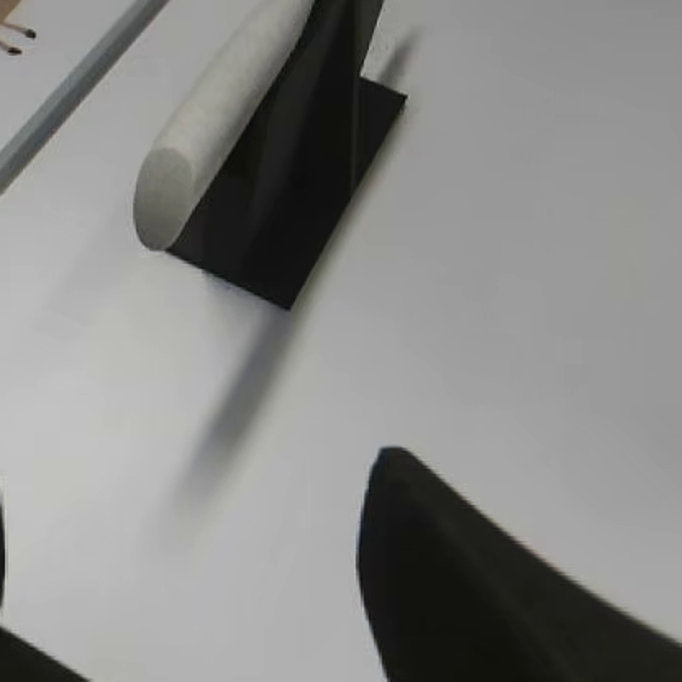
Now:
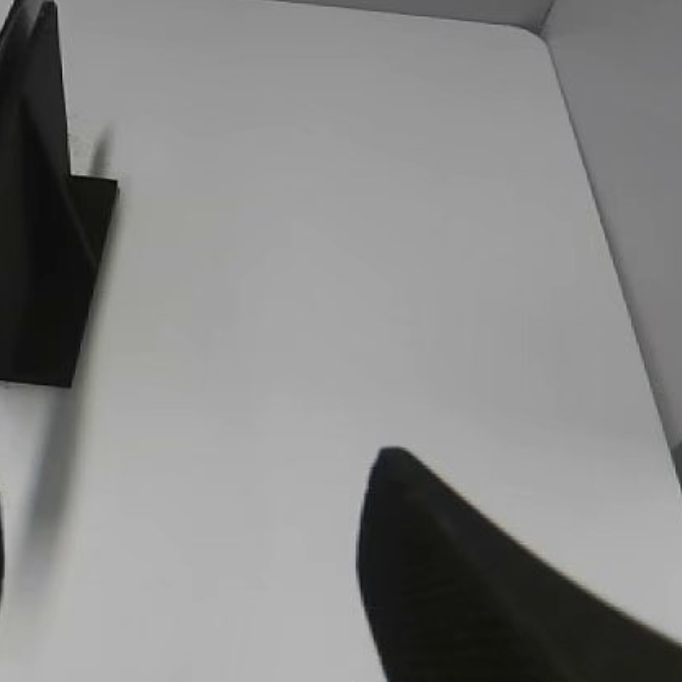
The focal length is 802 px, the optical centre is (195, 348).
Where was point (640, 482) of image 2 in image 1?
out of view
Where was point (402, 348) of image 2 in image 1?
[670, 389]
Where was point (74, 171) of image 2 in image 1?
[364, 72]
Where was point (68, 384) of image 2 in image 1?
[287, 306]
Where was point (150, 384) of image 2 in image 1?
[372, 333]
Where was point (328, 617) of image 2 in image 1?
hidden
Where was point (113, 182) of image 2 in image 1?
[402, 97]
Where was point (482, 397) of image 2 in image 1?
out of view
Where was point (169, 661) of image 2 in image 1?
[305, 623]
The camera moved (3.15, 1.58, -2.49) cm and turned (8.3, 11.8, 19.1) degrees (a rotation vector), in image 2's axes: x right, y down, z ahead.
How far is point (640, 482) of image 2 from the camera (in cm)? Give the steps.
Match in image 1: out of view, so can't triangulate
Estimated depth: about 40.0 cm
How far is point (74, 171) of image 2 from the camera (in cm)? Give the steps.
Match in image 1: (364, 72)
Lens distortion: small
Corrected for the turn = (364, 72) rotated by (-8.3, -11.8, -19.1) degrees = (120, 186)
Shift in x = 120 - 74 = 46 px
Pixels from centre = 120 - 195 = -75 px
Depth = (focal length * move right - pixels from centre * move ahead) / shift = (802 * 3.15 - (-75) * (-2.49)) / 46 = (2526.3 - 186.75) / 46 = 2339.55 / 46 = 50.9 cm
